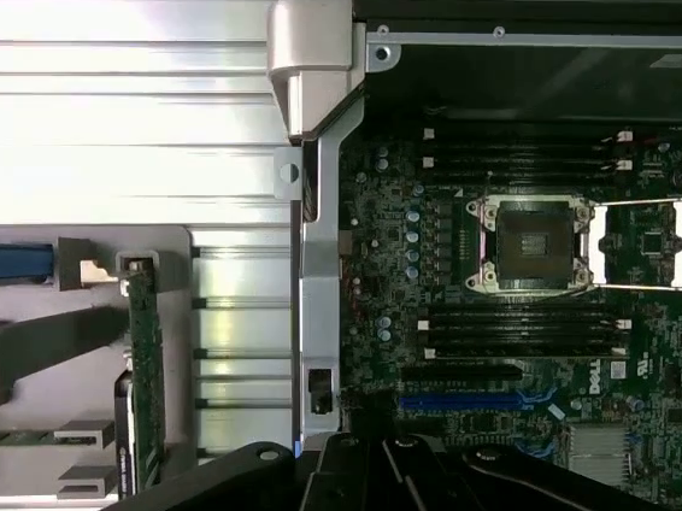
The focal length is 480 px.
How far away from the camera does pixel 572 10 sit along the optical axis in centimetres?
20.4

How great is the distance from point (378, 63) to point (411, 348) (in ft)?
0.708

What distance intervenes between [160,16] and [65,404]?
310 mm

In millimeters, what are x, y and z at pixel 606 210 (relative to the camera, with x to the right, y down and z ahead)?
(193, -33, 343)

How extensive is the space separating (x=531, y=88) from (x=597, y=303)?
173 mm

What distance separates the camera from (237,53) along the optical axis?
0.368 meters

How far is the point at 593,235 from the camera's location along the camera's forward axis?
1.142 feet

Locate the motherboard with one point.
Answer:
(534,371)

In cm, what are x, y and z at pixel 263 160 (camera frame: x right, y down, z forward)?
(-6.0, -7.3, 36.9)

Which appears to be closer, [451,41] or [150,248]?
[451,41]

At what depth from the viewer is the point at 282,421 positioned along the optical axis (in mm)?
371

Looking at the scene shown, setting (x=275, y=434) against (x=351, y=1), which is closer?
(x=351, y=1)

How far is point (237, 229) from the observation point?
1.214ft

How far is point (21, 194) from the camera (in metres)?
0.369

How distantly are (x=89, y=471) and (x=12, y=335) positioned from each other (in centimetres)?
16.6

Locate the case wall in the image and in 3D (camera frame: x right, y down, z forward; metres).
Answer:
[318,275], at (-0.009, 0.009, 0.203)

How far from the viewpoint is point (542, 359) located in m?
0.354

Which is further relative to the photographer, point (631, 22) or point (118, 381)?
point (118, 381)

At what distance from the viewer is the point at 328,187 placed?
0.716 feet
